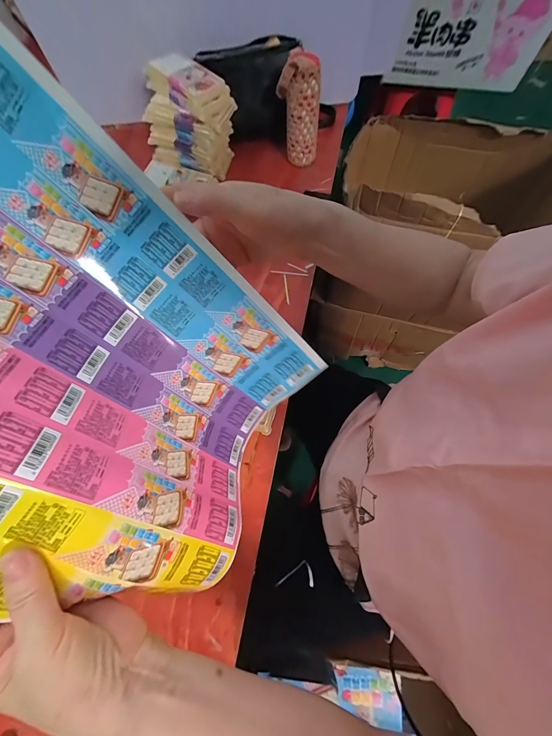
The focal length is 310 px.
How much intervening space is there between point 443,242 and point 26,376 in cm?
40.9

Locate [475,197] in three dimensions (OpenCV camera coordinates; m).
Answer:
(0.545, -0.468, 0.835)

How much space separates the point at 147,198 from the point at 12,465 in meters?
0.20

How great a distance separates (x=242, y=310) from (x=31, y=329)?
0.17m

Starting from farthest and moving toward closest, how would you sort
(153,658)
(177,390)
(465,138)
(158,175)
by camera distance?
(465,138) > (158,175) > (177,390) > (153,658)

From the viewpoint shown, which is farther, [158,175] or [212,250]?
[158,175]

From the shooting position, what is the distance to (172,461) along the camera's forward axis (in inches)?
10.78

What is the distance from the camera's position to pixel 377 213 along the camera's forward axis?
62.1 cm

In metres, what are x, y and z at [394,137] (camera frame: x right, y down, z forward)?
(0.314, -0.612, 0.810)

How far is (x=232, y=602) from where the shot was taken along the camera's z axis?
351 mm

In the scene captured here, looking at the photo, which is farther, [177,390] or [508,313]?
[177,390]

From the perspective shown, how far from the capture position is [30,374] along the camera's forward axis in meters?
0.21

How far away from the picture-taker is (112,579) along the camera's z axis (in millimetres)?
219

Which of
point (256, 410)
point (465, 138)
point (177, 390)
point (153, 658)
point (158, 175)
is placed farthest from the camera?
point (465, 138)

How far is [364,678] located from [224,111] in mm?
1126

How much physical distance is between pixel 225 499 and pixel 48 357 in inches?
7.74

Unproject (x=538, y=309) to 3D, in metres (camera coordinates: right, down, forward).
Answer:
(0.183, -0.040, 0.212)

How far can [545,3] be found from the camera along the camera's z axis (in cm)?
103.8

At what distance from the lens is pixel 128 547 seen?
8.77 inches

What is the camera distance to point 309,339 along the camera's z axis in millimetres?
1157

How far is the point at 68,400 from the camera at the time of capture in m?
0.23

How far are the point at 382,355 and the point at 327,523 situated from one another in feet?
2.65

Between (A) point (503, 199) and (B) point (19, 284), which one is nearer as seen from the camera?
(B) point (19, 284)
